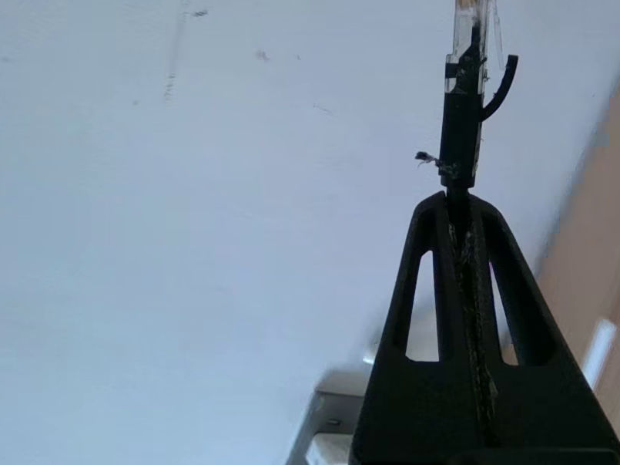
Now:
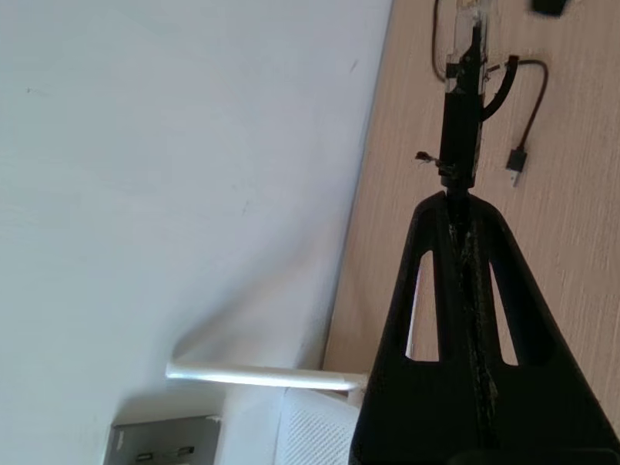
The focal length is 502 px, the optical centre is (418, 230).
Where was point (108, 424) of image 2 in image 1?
[313, 389]
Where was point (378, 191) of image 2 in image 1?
[585, 228]
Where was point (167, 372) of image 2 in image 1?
[363, 356]
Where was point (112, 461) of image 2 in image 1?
[310, 419]
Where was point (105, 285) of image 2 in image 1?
[332, 274]
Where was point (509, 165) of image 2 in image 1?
out of view
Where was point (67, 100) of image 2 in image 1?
[334, 114]
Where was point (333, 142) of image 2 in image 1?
[548, 170]
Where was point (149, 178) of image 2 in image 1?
[383, 187]
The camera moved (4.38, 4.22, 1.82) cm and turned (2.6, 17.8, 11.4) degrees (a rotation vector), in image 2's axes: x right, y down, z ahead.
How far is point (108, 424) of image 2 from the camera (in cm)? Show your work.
Match in image 1: (313, 389)
Lens distortion: too large to triangulate
Estimated depth ≈ 37.7 cm
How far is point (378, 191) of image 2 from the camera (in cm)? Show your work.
Match in image 1: (585, 228)
Lens distortion: small
With the camera's turn undone = (585, 228) rotated by (-2.6, -17.8, -11.4) degrees = (423, 234)
Disparity in x = 423 - 378 = 45 px
Pixels from centre = 423 - 418 = 5 px
Depth = (focal length × move right - pixels from centre × move ahead) / disparity = (502 × 4.38 - 5 × 1.82) / 45 = (2198.76 - 9.1) / 45 = 2189.66 / 45 = 48.7 cm
